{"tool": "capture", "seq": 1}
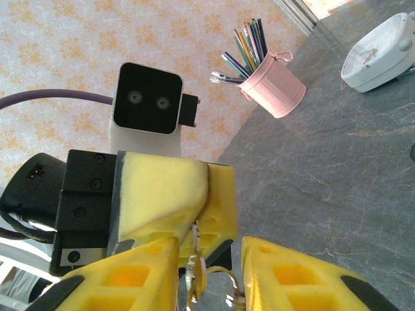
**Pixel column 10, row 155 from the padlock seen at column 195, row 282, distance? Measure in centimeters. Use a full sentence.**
Measured in 3D, the distance from pixel column 10, row 155 to the padlock seen at column 195, row 282 is 75.6 centimetres.

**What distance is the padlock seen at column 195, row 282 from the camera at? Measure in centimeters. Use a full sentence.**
The estimated depth of the padlock seen at column 195, row 282 from the camera is 8.8 centimetres.

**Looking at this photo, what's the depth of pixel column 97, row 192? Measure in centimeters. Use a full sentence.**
Pixel column 97, row 192 lies at roughly 14.1 centimetres from the camera.

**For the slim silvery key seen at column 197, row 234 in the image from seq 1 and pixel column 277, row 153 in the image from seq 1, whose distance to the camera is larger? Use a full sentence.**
Of the slim silvery key seen at column 197, row 234 in the image from seq 1 and pixel column 277, row 153 in the image from seq 1, the one with the larger depth is pixel column 277, row 153 in the image from seq 1.

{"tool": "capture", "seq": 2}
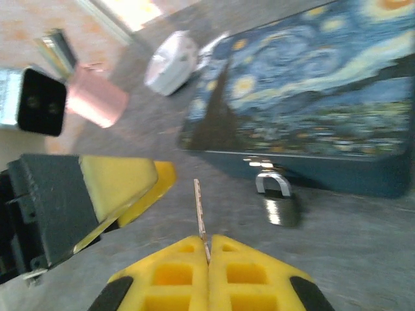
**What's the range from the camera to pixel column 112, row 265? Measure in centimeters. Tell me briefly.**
Pixel column 112, row 265 is at a depth of 33.6 centimetres.

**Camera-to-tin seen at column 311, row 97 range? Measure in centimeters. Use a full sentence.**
From where the picture was taken, the tin seen at column 311, row 97 is about 16.4 centimetres away.

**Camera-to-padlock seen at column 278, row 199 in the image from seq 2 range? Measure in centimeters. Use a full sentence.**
Seen from the camera, the padlock seen at column 278, row 199 in the image from seq 2 lies at a depth of 19.8 centimetres.

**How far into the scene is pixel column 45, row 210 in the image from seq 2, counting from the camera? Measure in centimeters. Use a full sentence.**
The photo places pixel column 45, row 210 in the image from seq 2 at a depth of 12.9 centimetres.

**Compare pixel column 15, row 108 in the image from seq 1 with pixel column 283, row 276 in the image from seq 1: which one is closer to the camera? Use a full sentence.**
Of pixel column 15, row 108 in the image from seq 1 and pixel column 283, row 276 in the image from seq 1, nearest the camera position is pixel column 283, row 276 in the image from seq 1.

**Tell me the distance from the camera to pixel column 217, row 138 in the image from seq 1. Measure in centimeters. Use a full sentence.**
The distance between the lens and pixel column 217, row 138 in the image from seq 1 is 76.7 centimetres.

